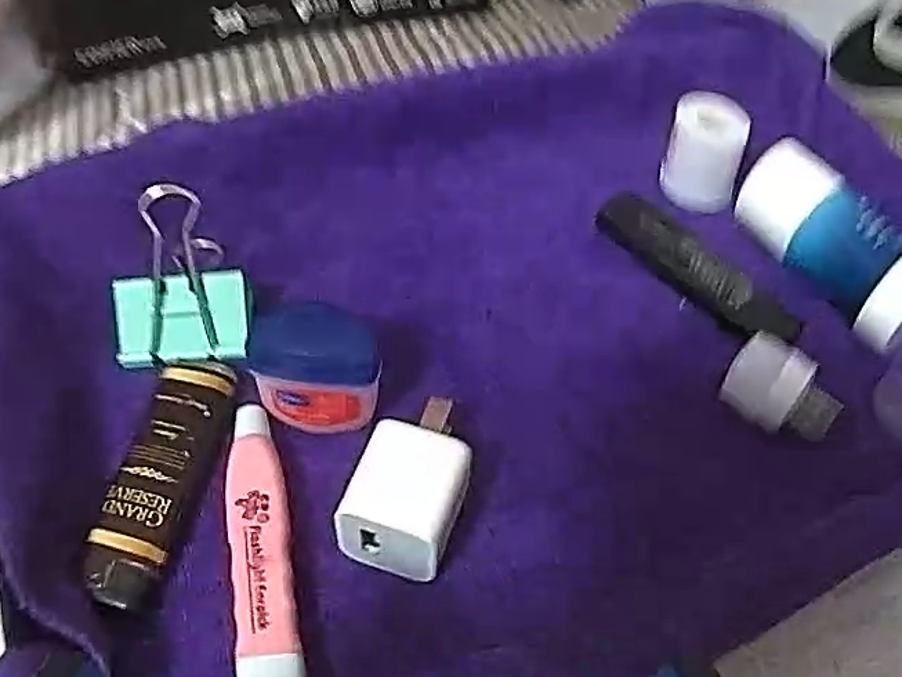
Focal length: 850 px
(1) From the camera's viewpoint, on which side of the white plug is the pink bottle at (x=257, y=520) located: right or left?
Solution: Left
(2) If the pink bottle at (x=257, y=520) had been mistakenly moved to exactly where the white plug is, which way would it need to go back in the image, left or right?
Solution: Left
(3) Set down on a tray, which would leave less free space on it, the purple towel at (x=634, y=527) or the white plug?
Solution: The purple towel
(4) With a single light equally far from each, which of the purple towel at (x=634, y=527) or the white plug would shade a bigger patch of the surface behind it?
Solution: The purple towel
